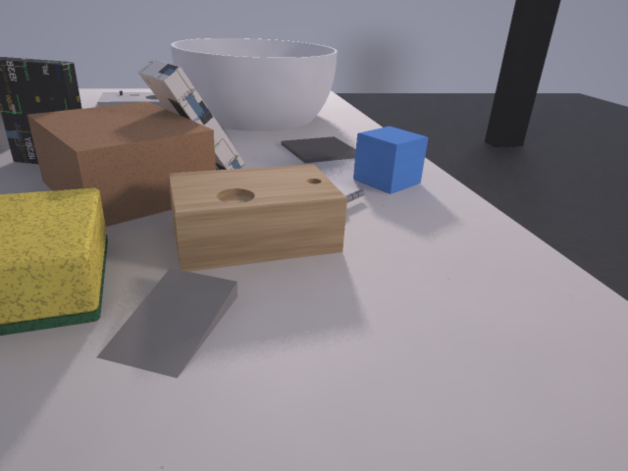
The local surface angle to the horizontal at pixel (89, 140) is 0 degrees.
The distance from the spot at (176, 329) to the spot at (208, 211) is 7.5 cm.
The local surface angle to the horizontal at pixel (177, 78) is 89 degrees.
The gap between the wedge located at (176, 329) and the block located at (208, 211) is 1.2 cm.
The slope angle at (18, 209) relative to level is 0 degrees.
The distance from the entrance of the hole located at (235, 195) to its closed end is 0.5 cm.
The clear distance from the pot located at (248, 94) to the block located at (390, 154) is 15.0 cm.
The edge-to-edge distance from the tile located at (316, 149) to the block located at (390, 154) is 4.3 cm.
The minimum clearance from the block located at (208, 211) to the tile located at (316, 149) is 12.0 cm.
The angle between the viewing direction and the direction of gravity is 63 degrees.
